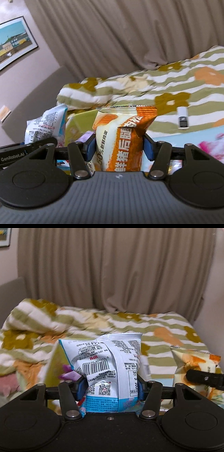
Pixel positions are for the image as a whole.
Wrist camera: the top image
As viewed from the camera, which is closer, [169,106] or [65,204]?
[65,204]

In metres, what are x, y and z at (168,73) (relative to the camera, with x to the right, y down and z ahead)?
(0.474, -0.317, 0.964)

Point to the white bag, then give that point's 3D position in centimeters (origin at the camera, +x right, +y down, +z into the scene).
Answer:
[48, 125], at (-10.9, 2.5, 20.0)

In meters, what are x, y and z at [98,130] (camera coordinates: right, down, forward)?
(-0.013, 0.017, 0.121)

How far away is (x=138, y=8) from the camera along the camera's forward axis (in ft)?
2.810

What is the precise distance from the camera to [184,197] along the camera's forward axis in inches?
1.47

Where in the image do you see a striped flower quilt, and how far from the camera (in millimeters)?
(194,89), 684 millimeters

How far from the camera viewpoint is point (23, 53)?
1052 mm

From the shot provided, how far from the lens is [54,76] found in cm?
134.1

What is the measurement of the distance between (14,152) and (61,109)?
0.119 metres

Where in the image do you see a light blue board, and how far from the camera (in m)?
(203,137), 0.311 m

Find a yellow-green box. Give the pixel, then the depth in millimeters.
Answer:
(79, 124), 508 millimeters

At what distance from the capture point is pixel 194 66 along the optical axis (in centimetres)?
81.1

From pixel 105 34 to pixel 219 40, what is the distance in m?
1.238

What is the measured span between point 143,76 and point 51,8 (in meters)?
1.340

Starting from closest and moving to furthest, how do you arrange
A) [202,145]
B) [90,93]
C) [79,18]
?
1. [202,145]
2. [90,93]
3. [79,18]

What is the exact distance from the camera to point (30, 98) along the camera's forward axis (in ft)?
3.472

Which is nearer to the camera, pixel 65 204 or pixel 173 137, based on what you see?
pixel 65 204

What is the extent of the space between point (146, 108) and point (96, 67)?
4.990 ft

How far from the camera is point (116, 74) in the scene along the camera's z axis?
1.536 meters

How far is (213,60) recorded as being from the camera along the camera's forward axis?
0.756m
